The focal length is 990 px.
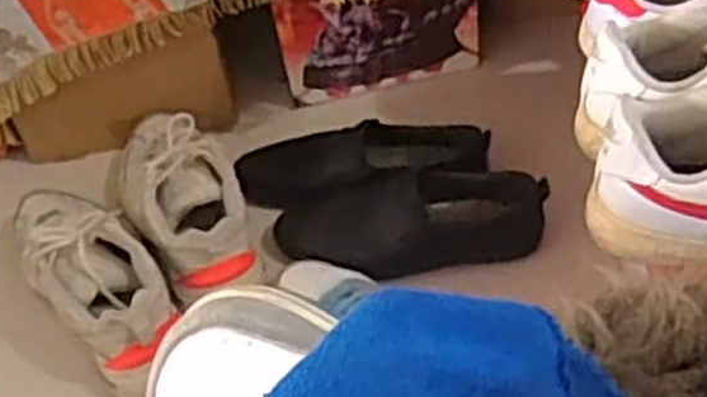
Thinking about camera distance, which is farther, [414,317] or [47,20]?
[47,20]

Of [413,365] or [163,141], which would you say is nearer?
[413,365]

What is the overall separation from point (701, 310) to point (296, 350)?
0.463ft

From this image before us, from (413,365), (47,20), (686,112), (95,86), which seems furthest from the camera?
(95,86)

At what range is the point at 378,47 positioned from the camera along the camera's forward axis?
993 millimetres

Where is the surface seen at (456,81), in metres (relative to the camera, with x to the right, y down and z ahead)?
(0.108, -0.123, 1.032)

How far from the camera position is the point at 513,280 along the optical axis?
2.932 feet

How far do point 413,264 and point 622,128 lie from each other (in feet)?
1.073

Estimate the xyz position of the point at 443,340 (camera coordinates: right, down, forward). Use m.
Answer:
(0.025, 0.039, 0.277)

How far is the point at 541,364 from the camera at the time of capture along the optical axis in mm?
287

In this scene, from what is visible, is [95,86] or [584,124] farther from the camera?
[95,86]

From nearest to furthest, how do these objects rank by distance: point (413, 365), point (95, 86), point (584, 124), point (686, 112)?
point (413, 365)
point (686, 112)
point (584, 124)
point (95, 86)

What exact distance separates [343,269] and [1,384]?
299 mm

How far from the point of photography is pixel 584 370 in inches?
12.29

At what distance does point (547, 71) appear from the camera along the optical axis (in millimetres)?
1027

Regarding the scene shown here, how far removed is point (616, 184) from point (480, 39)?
42.2 centimetres

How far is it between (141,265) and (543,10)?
0.476 m

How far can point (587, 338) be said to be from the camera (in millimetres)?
343

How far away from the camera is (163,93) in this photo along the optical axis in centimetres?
98.4

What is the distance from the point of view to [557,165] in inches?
40.28

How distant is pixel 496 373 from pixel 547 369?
0.020 m

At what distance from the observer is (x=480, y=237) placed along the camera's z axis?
89.6cm

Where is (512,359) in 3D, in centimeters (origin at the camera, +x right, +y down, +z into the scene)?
(4.5, 4.6, 28.2)
